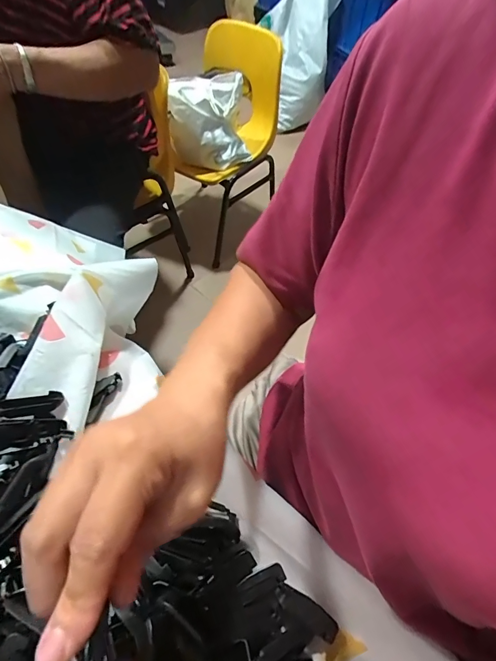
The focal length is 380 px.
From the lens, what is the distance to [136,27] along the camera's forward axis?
2.004 feet

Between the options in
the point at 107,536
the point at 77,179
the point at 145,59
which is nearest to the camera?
the point at 107,536

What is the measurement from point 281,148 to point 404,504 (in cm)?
178.3

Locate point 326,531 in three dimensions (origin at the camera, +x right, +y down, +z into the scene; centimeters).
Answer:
(6.5, 16.7, 31.8)

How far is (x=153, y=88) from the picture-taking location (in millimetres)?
769

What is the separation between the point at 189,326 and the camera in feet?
4.053

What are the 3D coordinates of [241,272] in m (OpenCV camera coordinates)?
(-0.005, -0.051, 0.335)

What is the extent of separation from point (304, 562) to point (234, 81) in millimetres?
1099

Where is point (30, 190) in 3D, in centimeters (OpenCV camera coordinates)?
(-48.2, -30.9, 85.2)

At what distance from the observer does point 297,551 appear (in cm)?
31.6

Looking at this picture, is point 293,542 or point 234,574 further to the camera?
point 293,542

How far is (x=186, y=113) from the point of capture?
1025mm

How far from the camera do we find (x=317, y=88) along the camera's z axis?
1731 mm

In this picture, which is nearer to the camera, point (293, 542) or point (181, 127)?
point (293, 542)

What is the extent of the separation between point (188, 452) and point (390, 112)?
20.0cm

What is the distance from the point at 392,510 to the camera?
222 mm

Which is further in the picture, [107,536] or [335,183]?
[335,183]

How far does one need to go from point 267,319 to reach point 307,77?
1.774 meters

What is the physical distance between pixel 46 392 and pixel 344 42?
6.383ft

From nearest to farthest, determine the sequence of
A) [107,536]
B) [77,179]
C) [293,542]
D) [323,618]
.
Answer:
1. [107,536]
2. [323,618]
3. [293,542]
4. [77,179]

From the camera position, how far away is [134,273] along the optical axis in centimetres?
41.5

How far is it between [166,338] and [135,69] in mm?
720

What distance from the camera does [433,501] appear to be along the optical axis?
0.196 m
